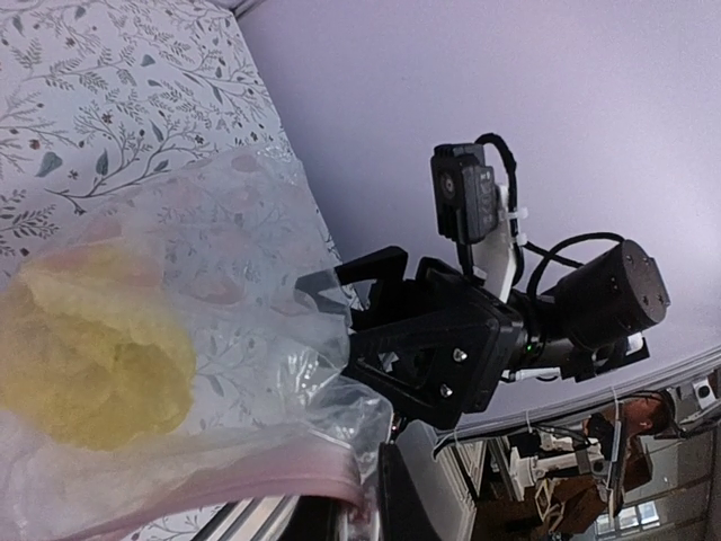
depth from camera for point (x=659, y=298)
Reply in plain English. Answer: Approximately 7.6 inches.
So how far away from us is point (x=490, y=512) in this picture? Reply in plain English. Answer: Its depth is about 117.8 inches.
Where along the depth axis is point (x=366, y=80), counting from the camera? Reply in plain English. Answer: Roughly 25.0 inches from the viewpoint.
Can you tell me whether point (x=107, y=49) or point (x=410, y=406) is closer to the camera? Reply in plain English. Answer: Going with point (x=410, y=406).
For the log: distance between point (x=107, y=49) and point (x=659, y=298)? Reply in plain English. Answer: That's roughly 23.2 inches.
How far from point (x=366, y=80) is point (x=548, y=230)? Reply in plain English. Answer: My estimate is 16.1 inches.
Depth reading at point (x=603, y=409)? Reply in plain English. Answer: Close to 23.7 inches.
